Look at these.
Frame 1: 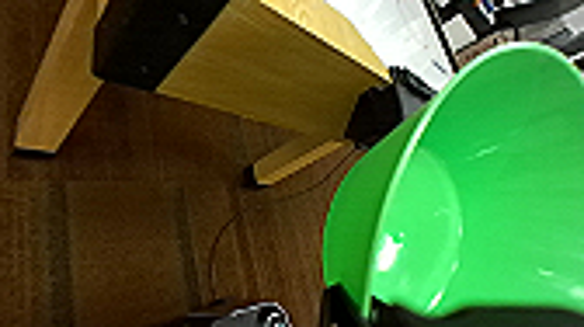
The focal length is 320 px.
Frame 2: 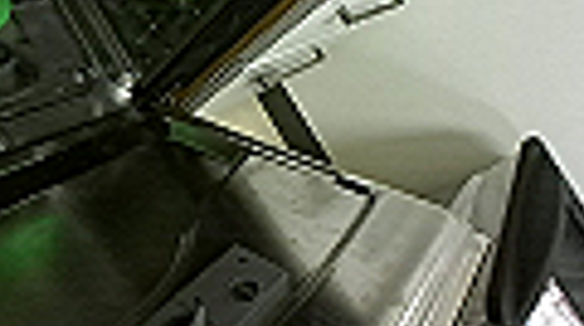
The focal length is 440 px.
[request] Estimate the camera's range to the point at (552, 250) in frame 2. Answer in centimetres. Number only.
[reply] 67
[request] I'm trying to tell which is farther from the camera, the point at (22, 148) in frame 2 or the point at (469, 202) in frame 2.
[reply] point at (469, 202) in frame 2
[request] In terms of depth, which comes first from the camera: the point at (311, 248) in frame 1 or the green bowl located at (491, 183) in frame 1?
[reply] green bowl located at (491, 183) in frame 1
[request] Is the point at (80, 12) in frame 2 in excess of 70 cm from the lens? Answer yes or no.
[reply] Yes
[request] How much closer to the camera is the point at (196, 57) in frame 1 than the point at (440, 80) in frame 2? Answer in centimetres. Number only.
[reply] 74
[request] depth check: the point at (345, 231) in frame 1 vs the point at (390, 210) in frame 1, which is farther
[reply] point at (390, 210) in frame 1
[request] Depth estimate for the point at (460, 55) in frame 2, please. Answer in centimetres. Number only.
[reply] 100
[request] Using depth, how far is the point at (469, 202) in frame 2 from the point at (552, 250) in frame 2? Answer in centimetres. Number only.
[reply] 23
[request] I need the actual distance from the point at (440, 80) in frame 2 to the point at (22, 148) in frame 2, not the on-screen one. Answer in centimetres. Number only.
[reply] 87
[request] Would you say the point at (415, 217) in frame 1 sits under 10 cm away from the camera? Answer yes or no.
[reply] No
